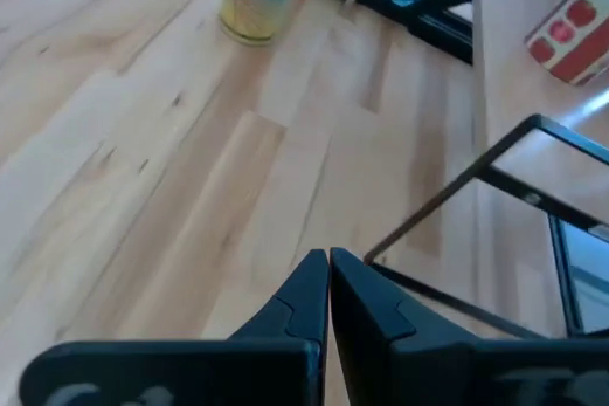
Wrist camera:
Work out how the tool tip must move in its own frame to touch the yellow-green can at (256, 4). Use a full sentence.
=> Measured from the fingertips in the tool frame, the yellow-green can at (256, 4) lies 1.9 inches left, 4.4 inches up and 13.2 inches forward.
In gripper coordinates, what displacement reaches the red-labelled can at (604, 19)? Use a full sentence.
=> Measured from the fingertips in the gripper's frame, the red-labelled can at (604, 19) lies 8.0 inches right, 3.3 inches up and 7.4 inches forward.
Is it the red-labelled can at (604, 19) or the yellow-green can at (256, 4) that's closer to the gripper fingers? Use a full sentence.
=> For the red-labelled can at (604, 19) versus the yellow-green can at (256, 4), the item nearer the tool tip is the red-labelled can.
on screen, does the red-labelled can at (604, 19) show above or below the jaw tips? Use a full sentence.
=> The red-labelled can at (604, 19) appears above the jaw tips in the photo.
